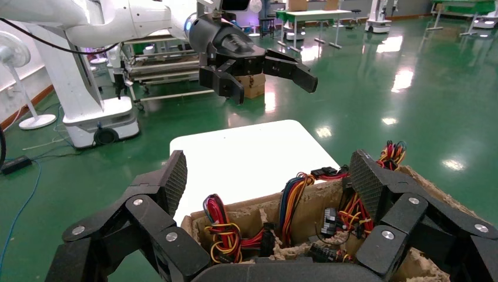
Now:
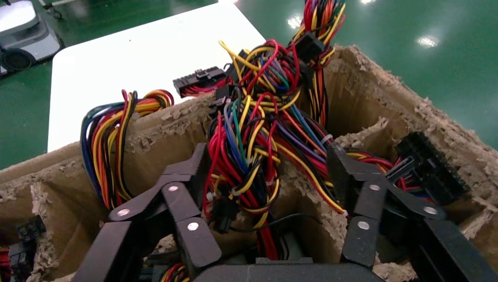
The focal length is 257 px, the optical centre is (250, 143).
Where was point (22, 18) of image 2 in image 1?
[122, 108]
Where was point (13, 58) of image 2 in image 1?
[104, 135]
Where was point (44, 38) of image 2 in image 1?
[131, 123]
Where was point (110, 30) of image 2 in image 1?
[179, 123]
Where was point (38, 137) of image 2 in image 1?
[107, 199]
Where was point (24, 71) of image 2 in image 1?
[107, 145]
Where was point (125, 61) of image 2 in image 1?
[224, 152]
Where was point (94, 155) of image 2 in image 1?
[288, 200]
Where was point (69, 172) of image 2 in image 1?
[271, 206]
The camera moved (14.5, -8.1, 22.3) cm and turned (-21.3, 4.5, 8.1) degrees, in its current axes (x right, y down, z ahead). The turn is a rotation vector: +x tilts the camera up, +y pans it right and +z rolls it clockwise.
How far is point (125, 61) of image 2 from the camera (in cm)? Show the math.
In image 1: (224, 152)
Lens distortion: small
Corrected for the turn = (224, 152) rotated by (21.3, -4.5, -8.1) degrees = (196, 58)
Parallax in x = 196 - 125 = 71 px
Pixels from centre = 196 - 250 = -54 px
Depth = (focal length * move right - pixels from centre * move ahead) / parallax = (257 * 14.5 - (-54) * 22.3) / 71 = (3726.5 - (-1204.2)) / 71 = 4930.7 / 71 = 69.4 cm
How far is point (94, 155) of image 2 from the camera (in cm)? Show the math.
In image 1: (288, 200)
Lens distortion: small
Corrected for the turn = (288, 200) rotated by (21.3, -4.5, -8.1) degrees = (268, 99)
Parallax in x = 268 - 94 = 174 px
Pixels from centre = 268 - 250 = 18 px
Depth = (focal length * move right - pixels from centre * move ahead) / parallax = (257 * 14.5 - 18 * 22.3) / 174 = (3726.5 - 401.4) / 174 = 3325.1 / 174 = 19.1 cm
